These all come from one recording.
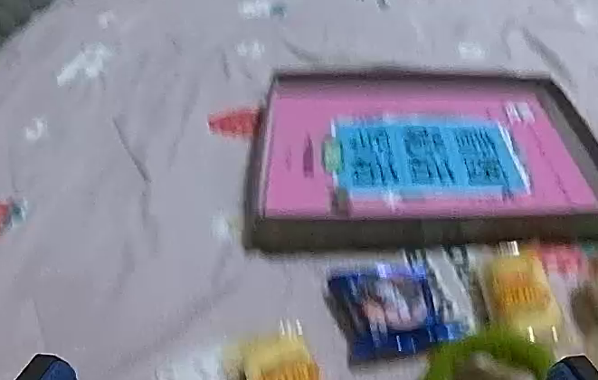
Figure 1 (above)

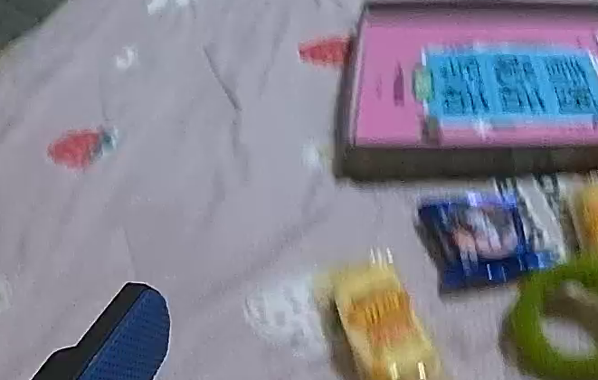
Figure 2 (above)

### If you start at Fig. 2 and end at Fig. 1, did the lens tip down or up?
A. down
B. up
B. up

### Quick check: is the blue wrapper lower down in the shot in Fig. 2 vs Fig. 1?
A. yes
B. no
B. no

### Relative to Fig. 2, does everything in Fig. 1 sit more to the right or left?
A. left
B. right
A. left

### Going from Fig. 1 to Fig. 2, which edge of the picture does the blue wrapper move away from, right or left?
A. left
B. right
A. left

